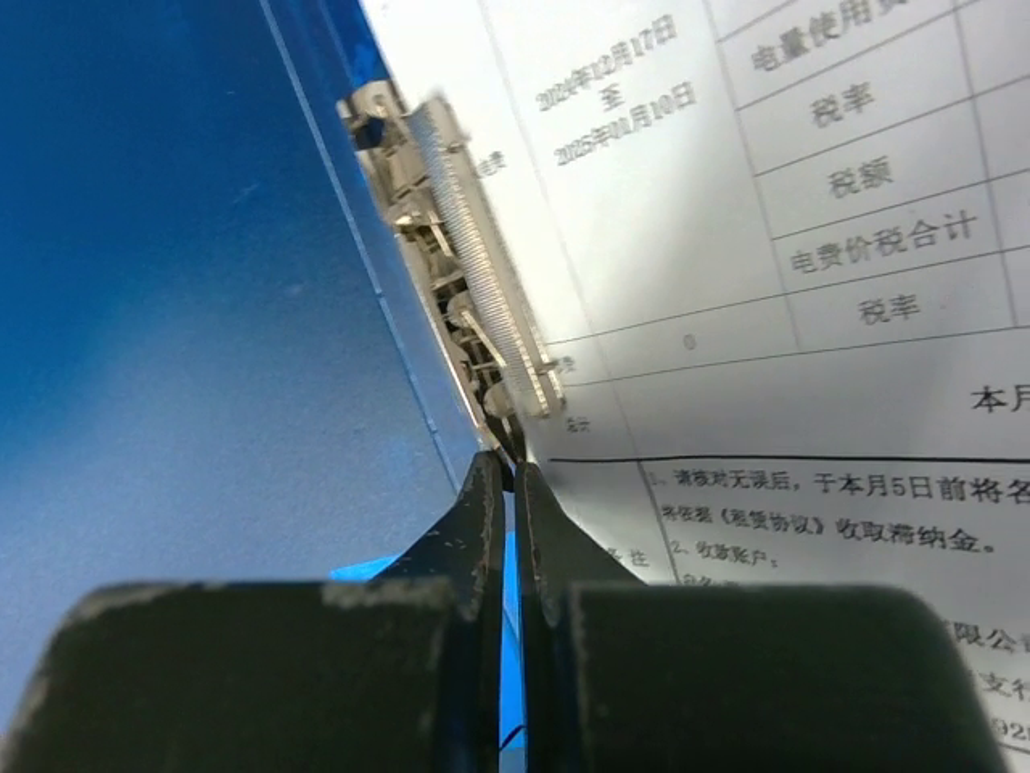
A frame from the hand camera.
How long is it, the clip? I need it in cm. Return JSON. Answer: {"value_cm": 7.9}
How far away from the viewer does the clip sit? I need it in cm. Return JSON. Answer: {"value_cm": 13.8}
